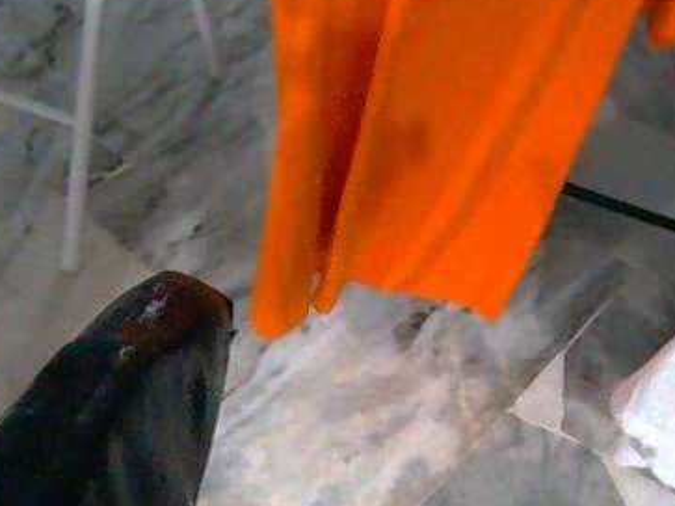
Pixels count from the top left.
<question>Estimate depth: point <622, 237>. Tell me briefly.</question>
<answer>Point <622, 237> lies at roughly 102.9 cm from the camera.</answer>
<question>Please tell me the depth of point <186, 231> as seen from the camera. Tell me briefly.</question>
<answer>The distance from the camera to point <186, 231> is 98.5 cm.</answer>
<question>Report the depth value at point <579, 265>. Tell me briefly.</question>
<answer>From the lens, point <579, 265> is about 99.4 cm away.</answer>
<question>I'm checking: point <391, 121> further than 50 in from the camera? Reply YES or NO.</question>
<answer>NO</answer>
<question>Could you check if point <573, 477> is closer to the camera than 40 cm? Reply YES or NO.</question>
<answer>NO</answer>
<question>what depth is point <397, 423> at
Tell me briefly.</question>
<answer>From the lens, point <397, 423> is about 84.2 cm away.</answer>
